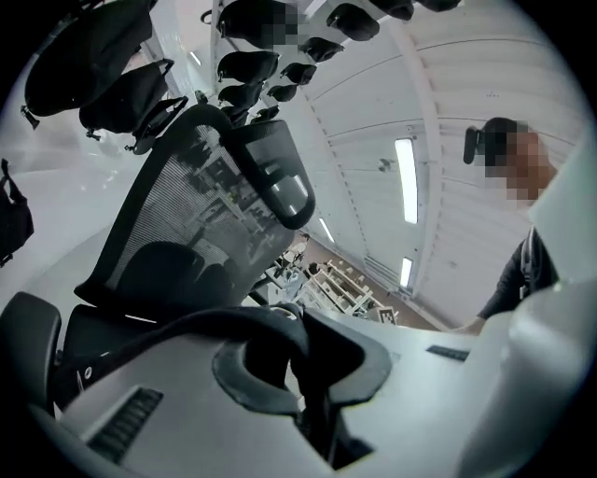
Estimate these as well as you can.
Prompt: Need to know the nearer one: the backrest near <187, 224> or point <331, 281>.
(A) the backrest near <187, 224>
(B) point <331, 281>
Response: A

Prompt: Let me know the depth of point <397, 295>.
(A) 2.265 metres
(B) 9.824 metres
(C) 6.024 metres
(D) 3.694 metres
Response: D

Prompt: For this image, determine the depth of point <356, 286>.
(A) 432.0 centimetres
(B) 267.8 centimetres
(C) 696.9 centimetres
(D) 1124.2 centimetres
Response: A

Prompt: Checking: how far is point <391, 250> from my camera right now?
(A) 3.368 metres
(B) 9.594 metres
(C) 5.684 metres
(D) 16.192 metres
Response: A

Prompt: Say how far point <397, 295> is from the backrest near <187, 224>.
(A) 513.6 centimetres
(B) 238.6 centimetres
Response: A

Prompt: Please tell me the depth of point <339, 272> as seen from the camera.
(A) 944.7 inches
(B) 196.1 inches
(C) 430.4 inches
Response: B

